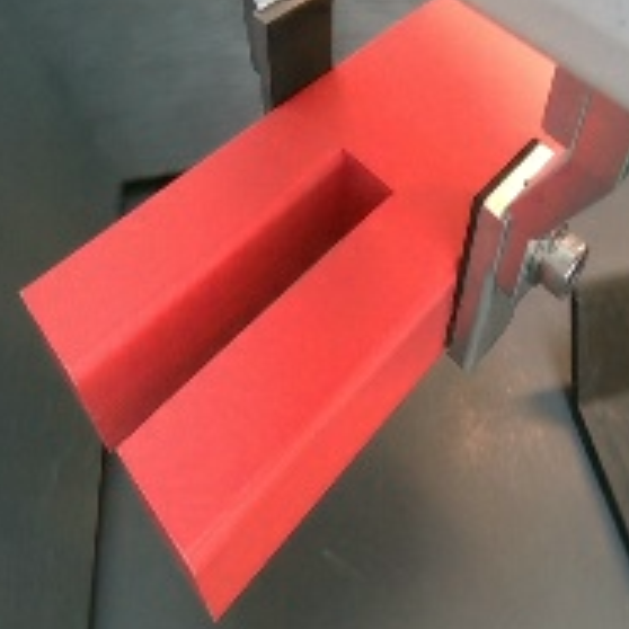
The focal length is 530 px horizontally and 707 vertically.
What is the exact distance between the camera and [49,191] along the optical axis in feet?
0.846

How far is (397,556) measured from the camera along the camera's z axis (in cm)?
20.5

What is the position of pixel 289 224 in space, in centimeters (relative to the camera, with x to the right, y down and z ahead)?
(-0.7, -1.8, 14.4)

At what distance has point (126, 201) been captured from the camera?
302mm

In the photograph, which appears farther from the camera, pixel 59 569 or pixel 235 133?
pixel 235 133

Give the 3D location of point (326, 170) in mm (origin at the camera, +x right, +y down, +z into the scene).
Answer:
(3, -29, 147)

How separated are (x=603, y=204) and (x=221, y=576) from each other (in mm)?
279

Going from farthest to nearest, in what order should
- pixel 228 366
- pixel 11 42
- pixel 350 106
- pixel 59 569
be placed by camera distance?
pixel 11 42, pixel 59 569, pixel 350 106, pixel 228 366

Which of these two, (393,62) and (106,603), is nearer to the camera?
(393,62)

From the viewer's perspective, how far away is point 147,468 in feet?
0.340

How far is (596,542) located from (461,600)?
60 millimetres

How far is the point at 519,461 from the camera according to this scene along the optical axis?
0.728ft

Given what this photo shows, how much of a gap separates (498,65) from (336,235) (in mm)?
68

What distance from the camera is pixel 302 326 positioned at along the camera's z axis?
0.391 ft

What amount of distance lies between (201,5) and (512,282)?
243 millimetres

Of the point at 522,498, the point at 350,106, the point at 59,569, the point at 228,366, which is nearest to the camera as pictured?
the point at 228,366

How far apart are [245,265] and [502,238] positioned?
6.4cm

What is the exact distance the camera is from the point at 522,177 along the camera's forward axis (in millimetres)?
111

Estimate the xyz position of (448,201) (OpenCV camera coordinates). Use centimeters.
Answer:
(3.5, -2.2, 13.8)

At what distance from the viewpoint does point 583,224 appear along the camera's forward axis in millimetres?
289

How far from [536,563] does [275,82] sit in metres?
0.165

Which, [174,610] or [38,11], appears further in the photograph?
[38,11]

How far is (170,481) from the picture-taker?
102 millimetres
